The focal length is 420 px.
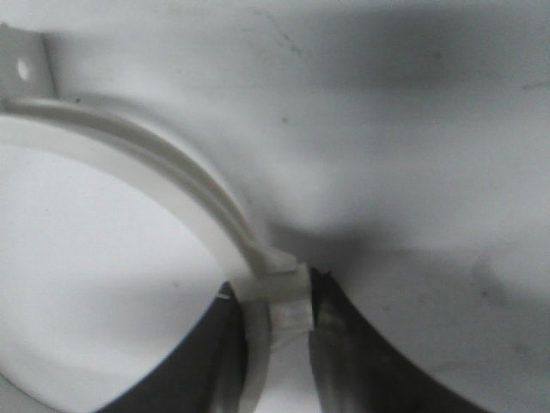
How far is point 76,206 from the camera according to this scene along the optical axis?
0.432ft

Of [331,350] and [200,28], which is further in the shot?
[200,28]

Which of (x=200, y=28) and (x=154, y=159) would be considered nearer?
(x=154, y=159)

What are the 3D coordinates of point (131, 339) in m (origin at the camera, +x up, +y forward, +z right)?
(-0.047, 0.140, -0.046)

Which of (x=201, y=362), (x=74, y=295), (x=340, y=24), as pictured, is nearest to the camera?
(x=201, y=362)

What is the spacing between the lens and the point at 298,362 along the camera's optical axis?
0.437ft

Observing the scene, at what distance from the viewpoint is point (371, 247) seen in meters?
0.12

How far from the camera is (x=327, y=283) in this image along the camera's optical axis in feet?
0.36

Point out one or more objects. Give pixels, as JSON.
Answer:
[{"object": "band", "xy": [172, 168]}]

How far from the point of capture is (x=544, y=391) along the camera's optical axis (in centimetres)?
12.6

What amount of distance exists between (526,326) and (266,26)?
0.11m

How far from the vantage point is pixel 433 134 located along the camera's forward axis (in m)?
0.11

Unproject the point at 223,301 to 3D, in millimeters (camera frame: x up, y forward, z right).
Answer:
(-24, 99, -11)

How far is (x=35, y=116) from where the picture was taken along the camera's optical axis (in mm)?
89

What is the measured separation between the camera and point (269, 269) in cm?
10.4

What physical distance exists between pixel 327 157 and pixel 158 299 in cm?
7.0

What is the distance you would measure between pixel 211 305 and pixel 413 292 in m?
0.06
